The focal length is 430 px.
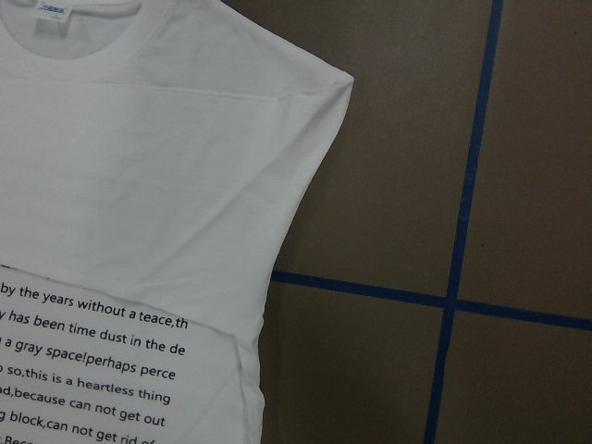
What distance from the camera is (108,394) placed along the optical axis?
1.247 feet

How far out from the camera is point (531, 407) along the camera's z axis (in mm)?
384

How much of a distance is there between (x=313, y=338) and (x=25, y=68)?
36.1cm

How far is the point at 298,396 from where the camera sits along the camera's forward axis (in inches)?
15.14

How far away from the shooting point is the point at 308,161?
382 millimetres

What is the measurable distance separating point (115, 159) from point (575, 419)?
47.8 cm

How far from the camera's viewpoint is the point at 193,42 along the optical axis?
393mm

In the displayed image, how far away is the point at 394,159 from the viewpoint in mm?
390

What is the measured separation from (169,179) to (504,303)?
1.059 feet

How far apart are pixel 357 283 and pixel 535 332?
0.545ft

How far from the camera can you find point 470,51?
0.392 metres

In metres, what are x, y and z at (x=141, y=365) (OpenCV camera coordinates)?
(-0.139, 0.129, 0.380)

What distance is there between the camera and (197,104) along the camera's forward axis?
0.391m

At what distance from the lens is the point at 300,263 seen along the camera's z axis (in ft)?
1.273

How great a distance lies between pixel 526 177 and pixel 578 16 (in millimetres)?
158

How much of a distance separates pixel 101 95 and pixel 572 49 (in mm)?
435

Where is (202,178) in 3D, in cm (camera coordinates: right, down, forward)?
(-8.6, -3.8, 38.7)

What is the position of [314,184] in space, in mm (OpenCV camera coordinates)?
(15, -33, 390)
